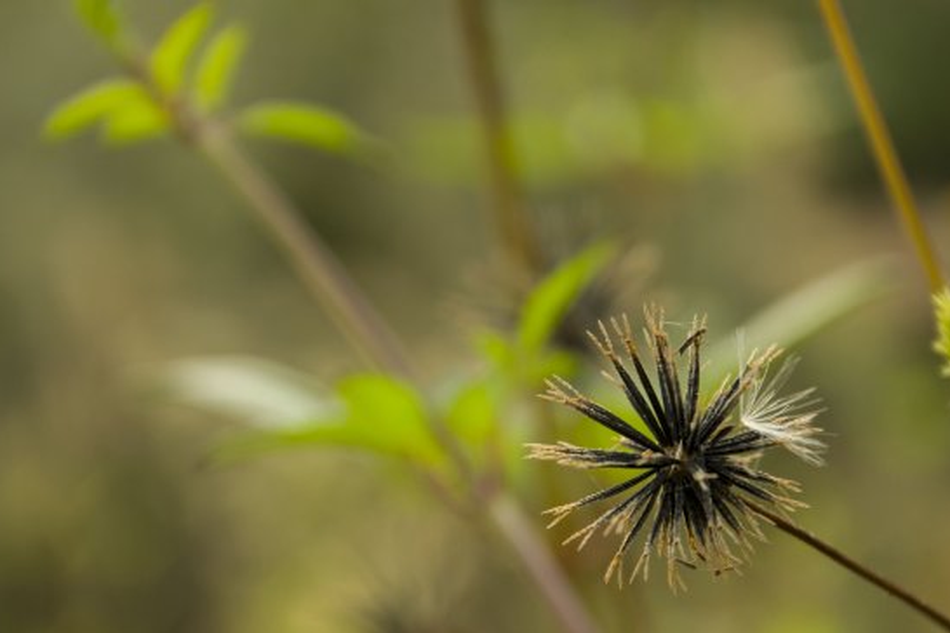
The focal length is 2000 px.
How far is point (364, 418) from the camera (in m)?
0.182
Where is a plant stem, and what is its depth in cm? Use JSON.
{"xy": [921, 607], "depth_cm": 12.7}
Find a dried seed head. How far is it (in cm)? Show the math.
Location: (682, 453)
Opposite edges: (669, 581), (696, 320)
Size in the image = √((696 − 669)² + (581 − 320)²) = 262 px
True size ≈ 1.7 cm
Distance from the camera = focal length × true size / size in the image = 2000 × 1.7 / 262 = 13.0 cm
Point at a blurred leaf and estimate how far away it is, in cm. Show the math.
Location: (308, 409)
Opposite edges: (166, 381), (430, 433)
Size in the image = √((430 − 166)² + (433 − 381)²) = 269 px
True size ≈ 2.6 cm
Distance from the camera = focal length × true size / size in the image = 2000 × 2.6 / 269 = 19.3 cm
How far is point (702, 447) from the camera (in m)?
0.126
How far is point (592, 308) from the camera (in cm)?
23.5
